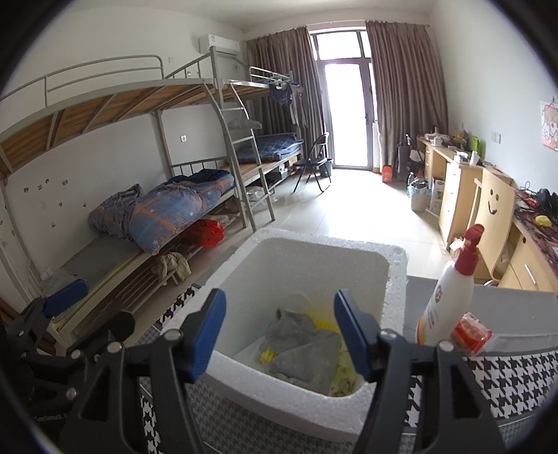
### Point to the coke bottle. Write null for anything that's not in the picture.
null

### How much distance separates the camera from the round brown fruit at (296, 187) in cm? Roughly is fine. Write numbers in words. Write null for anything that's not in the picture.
null

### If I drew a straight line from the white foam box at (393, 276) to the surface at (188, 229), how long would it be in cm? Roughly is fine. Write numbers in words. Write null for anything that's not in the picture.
One hundred eighty-six centimetres

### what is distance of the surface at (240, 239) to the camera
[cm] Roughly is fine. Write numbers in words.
One hundred ninety-seven centimetres

